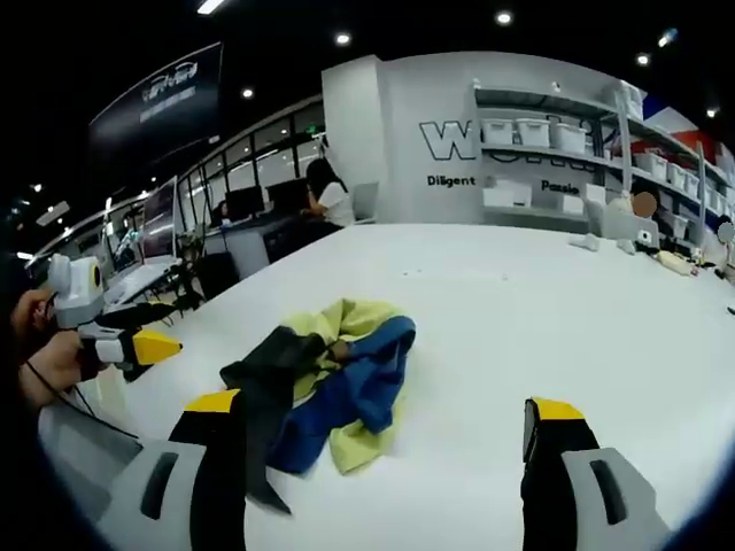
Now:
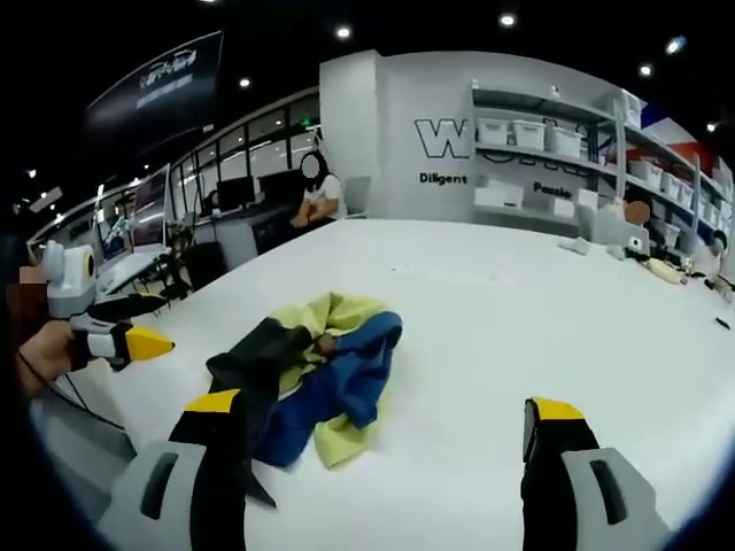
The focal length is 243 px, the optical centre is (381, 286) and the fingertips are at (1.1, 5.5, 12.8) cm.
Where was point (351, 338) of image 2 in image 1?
[364, 343]
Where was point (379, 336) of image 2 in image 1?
[393, 341]
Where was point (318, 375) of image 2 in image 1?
[332, 382]
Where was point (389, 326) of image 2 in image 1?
[403, 330]
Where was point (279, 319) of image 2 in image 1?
[292, 327]
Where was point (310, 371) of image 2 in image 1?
[324, 377]
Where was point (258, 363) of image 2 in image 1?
[273, 371]
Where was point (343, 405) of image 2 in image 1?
[358, 411]
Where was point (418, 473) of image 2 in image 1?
[433, 477]
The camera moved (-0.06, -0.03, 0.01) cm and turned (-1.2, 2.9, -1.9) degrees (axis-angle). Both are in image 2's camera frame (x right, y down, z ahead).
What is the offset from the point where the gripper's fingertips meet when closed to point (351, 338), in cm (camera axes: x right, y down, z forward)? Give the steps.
In image 1: (364, 343)
Lens distortion: small
Without the rotation = (364, 343) rotated by (1.2, -2.9, 1.9) degrees = (350, 337)
Shift in x = 350 − 351 = -1 px, too small to triangulate
Depth by eye ≈ 24.5 cm
Right of the camera = (x − centre x) × depth ÷ focal length = (351 − 381) × 24.5 ÷ 243 = -3.0 cm
Down from the camera = (y − centre y) × depth ÷ focal length = (338 − 286) × 24.5 ÷ 243 = 5.2 cm
Offset = (right, down, depth) − fingertips = (-3.0, 5.2, 24.5) − (1.1, 5.5, 12.8) = (-4.1, -0.3, 11.7) cm
Between the fingers? no
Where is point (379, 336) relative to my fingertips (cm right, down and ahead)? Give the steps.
In image 1: (393, 341)
Lens distortion: small
Without the rotation = (393, 341) rotated by (1.2, -2.9, 1.9) degrees = (379, 336)
Shift in x = 379 − 379 = 0 px, too small to triangulate
Depth by eye ≈ 23.8 cm
Right of the camera = (x − centre x) × depth ÷ focal length = (379 − 381) × 23.8 ÷ 243 = -0.2 cm
Down from the camera = (y − centre y) × depth ÷ focal length = (336 − 286) × 23.8 ÷ 243 = 4.9 cm
Offset = (right, down, depth) − fingertips = (-0.2, 4.9, 23.8) − (1.1, 5.5, 12.8) = (-1.3, -0.6, 11.0) cm
Between the fingers? no
